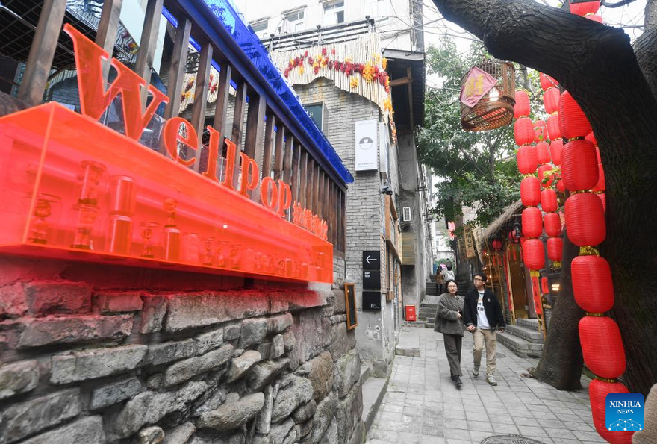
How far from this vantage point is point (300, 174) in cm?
331

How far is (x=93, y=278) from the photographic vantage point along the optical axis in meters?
1.12

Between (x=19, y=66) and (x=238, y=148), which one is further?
(x=19, y=66)

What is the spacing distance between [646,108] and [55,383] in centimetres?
377

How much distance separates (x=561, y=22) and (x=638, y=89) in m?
0.77

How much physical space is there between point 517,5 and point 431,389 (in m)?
5.84

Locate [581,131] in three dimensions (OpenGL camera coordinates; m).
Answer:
(2.60, 0.93, -3.22)

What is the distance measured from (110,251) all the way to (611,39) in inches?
130

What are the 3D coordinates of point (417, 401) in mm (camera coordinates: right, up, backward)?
(1491, -3008, -5250)

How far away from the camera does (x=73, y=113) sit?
0.90 m

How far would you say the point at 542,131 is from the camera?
6.33m

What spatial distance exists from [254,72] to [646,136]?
302cm

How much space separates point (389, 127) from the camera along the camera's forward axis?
8.47 m

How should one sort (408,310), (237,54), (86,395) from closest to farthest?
1. (86,395)
2. (237,54)
3. (408,310)

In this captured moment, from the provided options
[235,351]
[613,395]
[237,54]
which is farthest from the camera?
[613,395]

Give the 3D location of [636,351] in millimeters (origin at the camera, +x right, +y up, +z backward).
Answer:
(2811, -1179, -2867)

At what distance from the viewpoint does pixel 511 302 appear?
11.2 metres

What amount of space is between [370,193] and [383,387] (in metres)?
3.81

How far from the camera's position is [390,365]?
6.91m

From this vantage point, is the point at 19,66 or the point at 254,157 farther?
the point at 19,66

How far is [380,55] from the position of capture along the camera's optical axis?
24.2 ft

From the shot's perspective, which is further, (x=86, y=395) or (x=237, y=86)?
(x=237, y=86)

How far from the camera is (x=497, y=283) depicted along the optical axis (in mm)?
13258
